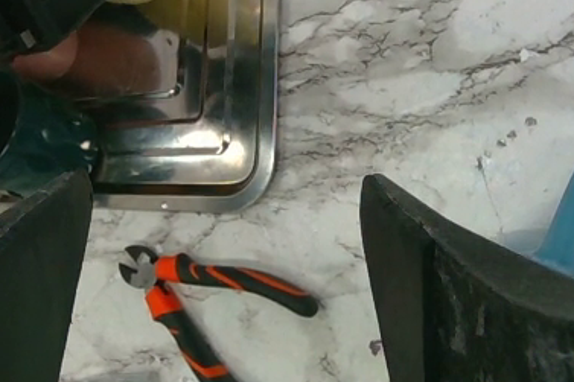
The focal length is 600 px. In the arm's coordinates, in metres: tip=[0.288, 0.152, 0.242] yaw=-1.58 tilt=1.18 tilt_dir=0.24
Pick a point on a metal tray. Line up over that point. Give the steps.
Metal tray: at (184, 110)
Going straight down, the gripper lands at: (447, 226)
Offset right in the image ~ -0.182 m
Offset up in the image ~ 0.092 m
Image right, in the arm's axes = (cos(yaw), sin(yaw)) = (cos(-1.58), sin(-1.58)) = (-0.009, -1.000)
Image up, in the arm's axes = (-sin(yaw), cos(yaw)) = (1.000, -0.009)
Move = offset right * image right + offset up * image up = -0.182 * (-0.009, -1.000) + 0.092 * (1.000, -0.009) = (0.094, 0.181) m
New position = tip + move = (0.288, 0.152) + (0.094, 0.181) = (0.382, 0.333) m
Distance to move = sqrt(0.094**2 + 0.181**2) = 0.204 m
Lined up to begin with (within 0.02 m)? 0.204 >= 0.02, so no
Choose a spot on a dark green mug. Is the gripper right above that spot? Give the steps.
Dark green mug: at (12, 136)
Going straight down, the gripper lands at: (447, 226)
Offset right in the image ~ -0.262 m
Offset up in the image ~ 0.067 m
Image right, in the arm's axes = (cos(yaw), sin(yaw)) = (cos(-1.58), sin(-1.58)) = (-0.009, -1.000)
Image up, in the arm's axes = (-sin(yaw), cos(yaw)) = (1.000, -0.009)
Move = offset right * image right + offset up * image up = -0.262 * (-0.009, -1.000) + 0.067 * (1.000, -0.009) = (0.069, 0.261) m
New position = tip + move = (0.288, 0.152) + (0.069, 0.261) = (0.357, 0.413) m
Distance to move = sqrt(0.069**2 + 0.261**2) = 0.270 m
Lined up (within 0.02 m)? 0.270 >= 0.02, so no
